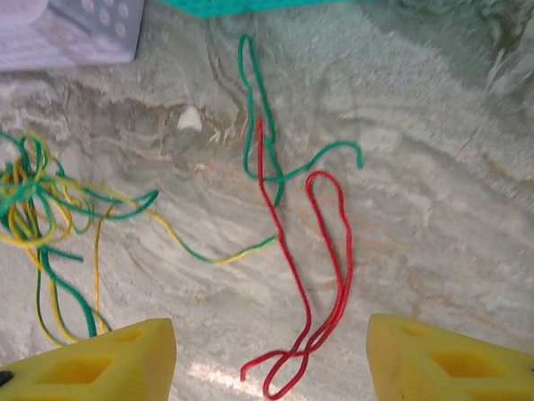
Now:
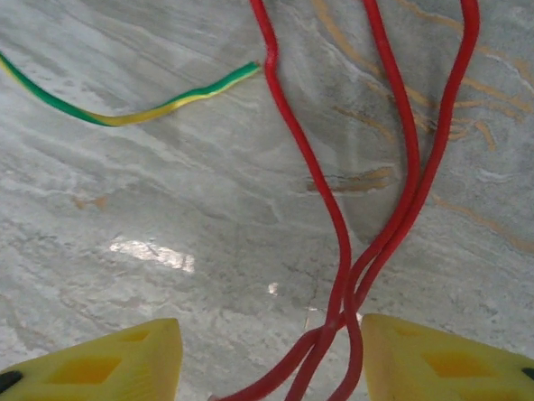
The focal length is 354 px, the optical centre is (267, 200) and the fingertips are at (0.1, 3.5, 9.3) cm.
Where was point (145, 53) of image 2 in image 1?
[231, 232]
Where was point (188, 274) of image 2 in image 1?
[247, 336]
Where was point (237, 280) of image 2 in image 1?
[271, 339]
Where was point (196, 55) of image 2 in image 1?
[252, 232]
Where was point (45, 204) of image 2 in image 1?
[182, 300]
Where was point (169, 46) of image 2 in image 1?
[241, 229]
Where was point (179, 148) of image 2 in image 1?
[245, 272]
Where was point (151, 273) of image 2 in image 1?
[229, 336]
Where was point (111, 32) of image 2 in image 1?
[218, 224]
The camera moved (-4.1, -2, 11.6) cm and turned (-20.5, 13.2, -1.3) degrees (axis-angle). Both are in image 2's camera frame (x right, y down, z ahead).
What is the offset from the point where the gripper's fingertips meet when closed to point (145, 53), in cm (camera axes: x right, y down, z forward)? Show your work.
Same point in image 1: (231, 232)
Lens distortion: small
With the camera's turn undone = (231, 232) rotated by (20.5, -13.2, 1.3) degrees = (142, 99)
Disparity in y = 99 − 53 = 46 px
Pixels from centre = 99 − 200 = -101 px
Depth = (focal length × move down − pixels from centre × move ahead) / disparity = (354 × (-2) − (-101) × 11.6) / 46 = (-708 − (-1171.6)) / 46 = 463.6 / 46 = 10.1 cm
Right of the camera = (x − centre x) × depth / focal length = (145 − 267) × 10.1 / 354 = -3.5 cm
Down from the camera = (y − centre y) × depth / focal length = (53 − 200) × 10.1 / 354 = -4.2 cm
Offset = (right, down, depth) − fingertips = (-3.5, -4.2, 10.1) − (0.1, 3.5, 9.3) = (-3.6, -7.7, 0.8) cm
Between the fingers? no
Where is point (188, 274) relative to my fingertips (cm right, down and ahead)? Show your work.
Same point in image 1: (247, 336)
Lens distortion: small
With the camera's turn undone = (247, 336) rotated by (20.5, -13.2, 1.3) degrees = (164, 204)
Disparity in y = 204 − 274 = -70 px
Pixels from centre = 204 − 200 = 4 px
Depth = (focal length × move down − pixels from centre × move ahead) / disparity = (354 × (-2) − 4 × 11.6) / (-70) = (-708 − 46.4) / (-70) = -754.4 / (-70) = 10.8 cm
Right of the camera = (x − centre x) × depth / focal length = (188 − 267) × 10.8 / 354 = -2.4 cm
Down from the camera = (y − centre y) × depth / focal length = (274 − 200) × 10.8 / 354 = 2.3 cm
Offset = (right, down, depth) − fingertips = (-2.4, 2.3, 10.8) − (0.1, 3.5, 9.3) = (-2.5, -1.2, 1.5) cm
Between the fingers? no
